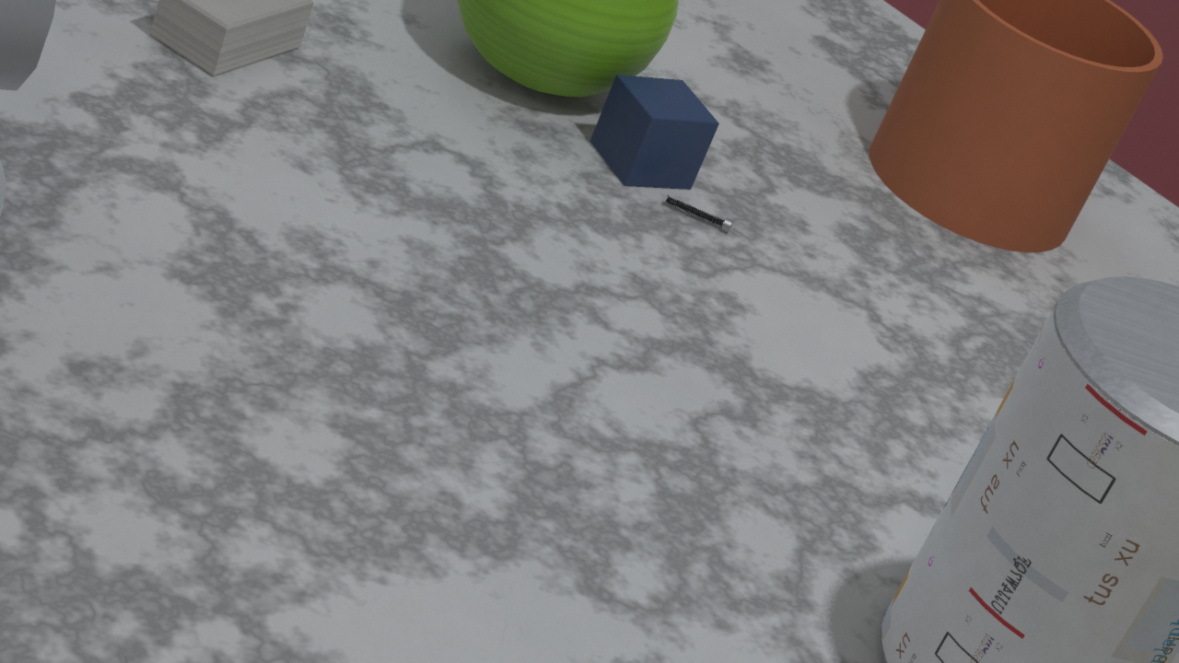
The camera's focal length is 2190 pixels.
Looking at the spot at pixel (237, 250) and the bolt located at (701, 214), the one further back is the bolt located at (701, 214).
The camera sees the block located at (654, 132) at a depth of 71.4 cm.
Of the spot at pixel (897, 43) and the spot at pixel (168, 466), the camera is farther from the spot at pixel (897, 43).
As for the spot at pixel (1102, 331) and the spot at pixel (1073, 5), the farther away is the spot at pixel (1073, 5).
